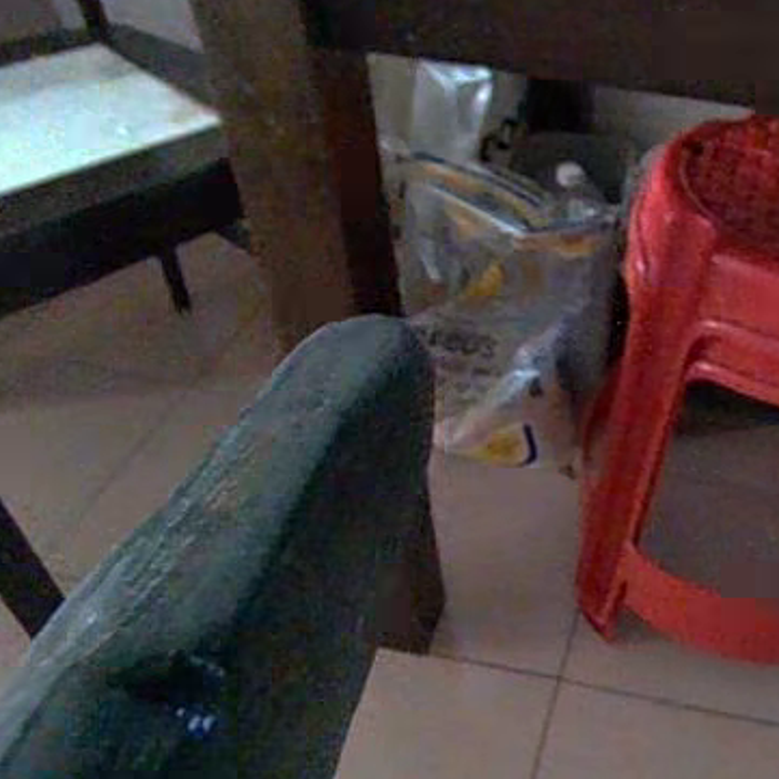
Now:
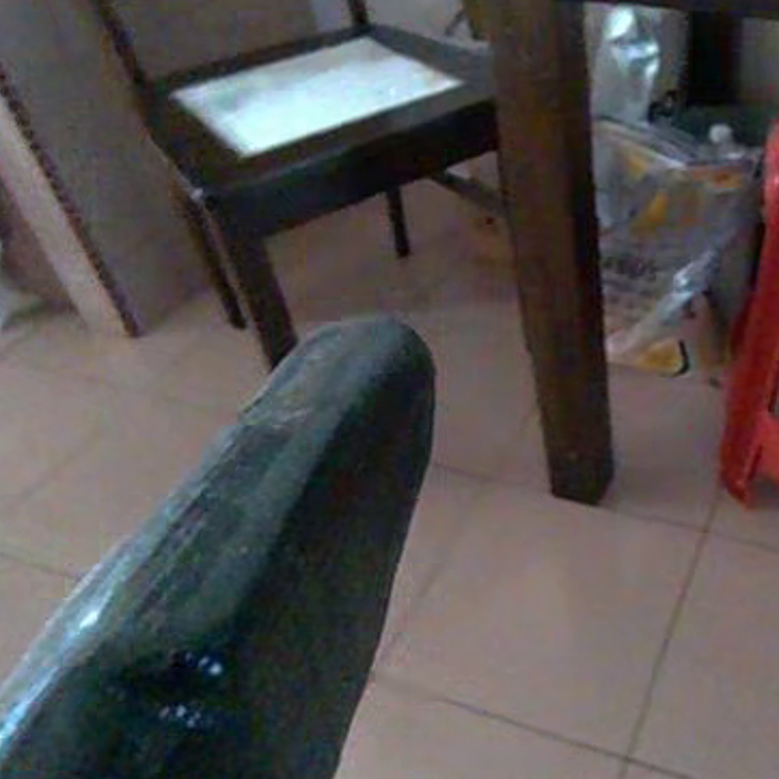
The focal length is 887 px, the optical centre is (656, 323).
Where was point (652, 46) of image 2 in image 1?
[483, 68]
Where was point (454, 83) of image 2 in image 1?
[211, 120]
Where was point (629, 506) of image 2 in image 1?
[463, 650]
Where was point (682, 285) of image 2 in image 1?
[527, 363]
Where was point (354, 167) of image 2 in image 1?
[57, 245]
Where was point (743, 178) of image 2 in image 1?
[599, 240]
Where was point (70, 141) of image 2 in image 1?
out of view
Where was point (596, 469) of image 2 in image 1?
[420, 606]
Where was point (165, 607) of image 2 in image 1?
on the gripper
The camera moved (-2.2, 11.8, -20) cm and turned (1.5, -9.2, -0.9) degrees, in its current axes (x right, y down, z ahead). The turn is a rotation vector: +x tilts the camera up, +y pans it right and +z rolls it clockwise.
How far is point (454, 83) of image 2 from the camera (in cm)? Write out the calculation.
In image 1: (211, 120)
Lens distortion: small
Corrected for the turn = (211, 120) rotated by (-1.5, 9.2, 0.9) degrees = (382, 151)
Parallax in x = 382 - 454 = -72 px
Pixels from centre = 382 - 656 = -274 px
Depth = (focal length × move right - pixels from centre × move ahead) / parallax = (887 × (-2.2) - (-274) × (-20)) / (-72) = (-1951.4 - 5480) / (-72) = -7431.4 / (-72) = 103.2 cm
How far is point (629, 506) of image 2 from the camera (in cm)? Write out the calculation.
In image 1: (463, 650)
Lens distortion: small
Corrected for the turn = (463, 650) rotated by (-1.5, 9.2, 0.9) degrees = (602, 667)
Parallax in y = 667 - 506 = 161 px
Pixels from centre = 667 - 323 = 344 px
Depth = (focal length × move down - pixels from centre × move ahead) / parallax = (887 × 11.8 - 344 × (-20)) / 161 = (10466.6 - (-6880)) / 161 = 17346.6 / 161 = 107.7 cm
